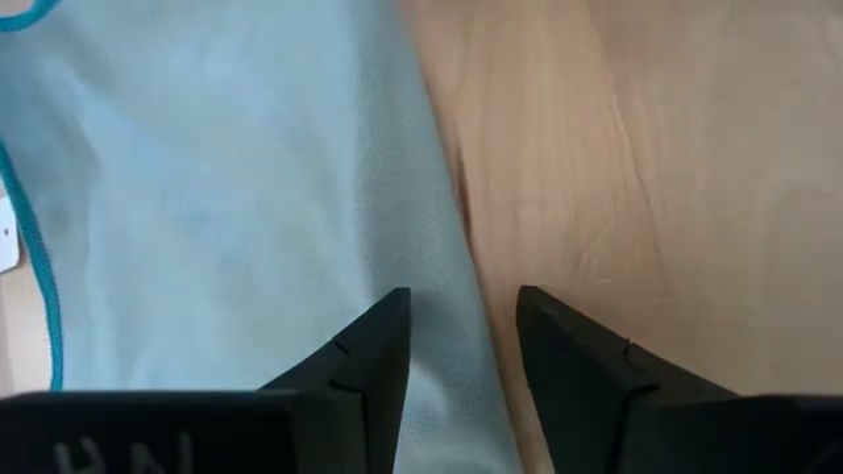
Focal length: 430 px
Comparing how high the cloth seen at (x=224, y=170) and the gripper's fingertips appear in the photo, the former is higher.
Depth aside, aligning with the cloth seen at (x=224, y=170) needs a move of 7.4 centimeters left and 3.0 centimeters up.
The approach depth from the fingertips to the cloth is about 3.8 centimeters.
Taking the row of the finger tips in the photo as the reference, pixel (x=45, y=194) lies above it.
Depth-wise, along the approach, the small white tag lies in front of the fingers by 8.0 centimeters.
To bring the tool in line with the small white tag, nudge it left.
